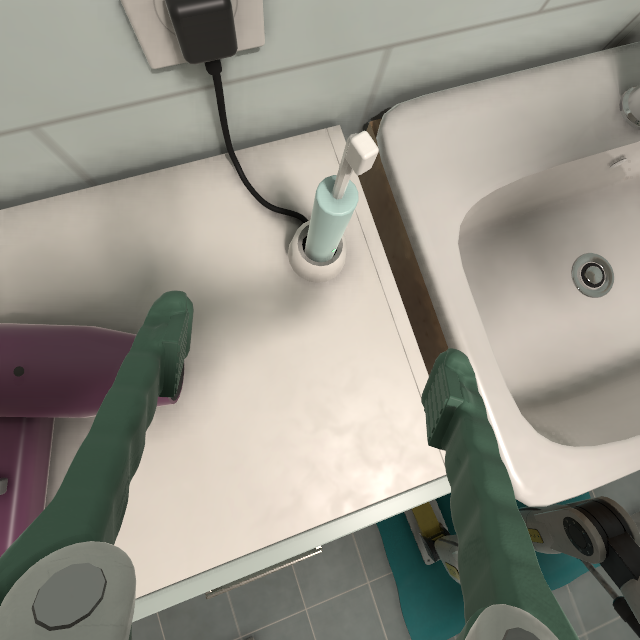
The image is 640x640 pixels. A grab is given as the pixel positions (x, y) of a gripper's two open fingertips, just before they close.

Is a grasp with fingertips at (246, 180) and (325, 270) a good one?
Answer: No

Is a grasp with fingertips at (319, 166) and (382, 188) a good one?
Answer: Yes

